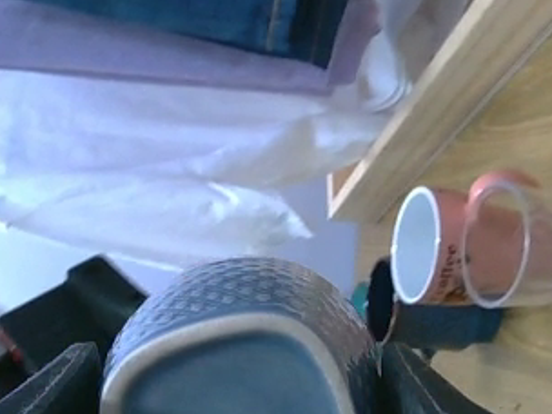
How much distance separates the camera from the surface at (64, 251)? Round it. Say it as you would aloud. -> eighty-two centimetres
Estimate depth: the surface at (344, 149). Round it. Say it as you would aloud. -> sixty-five centimetres
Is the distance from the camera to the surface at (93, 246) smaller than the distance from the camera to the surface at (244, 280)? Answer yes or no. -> no
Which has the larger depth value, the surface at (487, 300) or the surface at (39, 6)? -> the surface at (39, 6)
